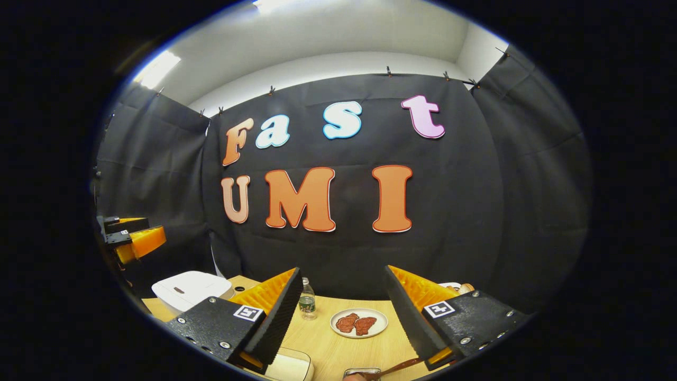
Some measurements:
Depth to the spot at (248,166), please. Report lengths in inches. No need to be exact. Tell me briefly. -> From where the picture was taken, the spot at (248,166) is about 32 inches away.
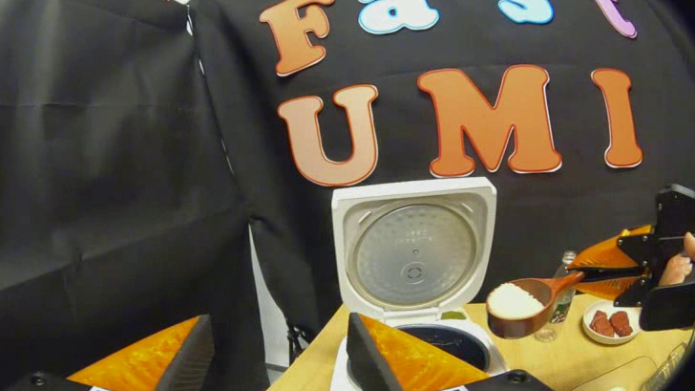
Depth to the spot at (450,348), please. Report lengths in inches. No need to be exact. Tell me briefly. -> From where the picture was taken, the spot at (450,348) is about 17 inches away.
